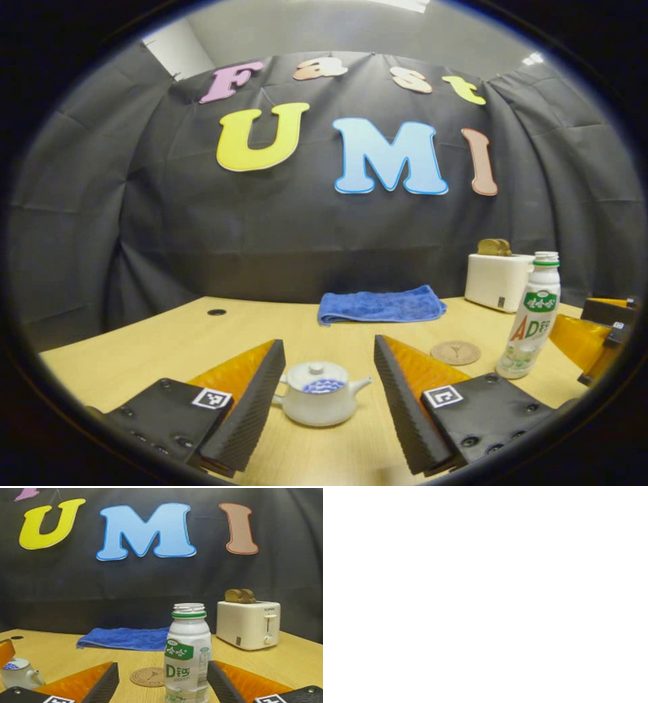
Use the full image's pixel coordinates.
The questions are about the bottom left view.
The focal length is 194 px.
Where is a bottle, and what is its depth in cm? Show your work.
Position in the image: (188, 658)
Edges: (164, 656), (212, 656)
Size in pixels = 212 - 164 = 48 px
Real size ≈ 5.5 cm
Distance = focal length × real size / size in pixels = 194 × 5.5 / 48 = 22.2 cm
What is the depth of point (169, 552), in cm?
66.2
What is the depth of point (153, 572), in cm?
66.8
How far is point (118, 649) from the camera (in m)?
0.507
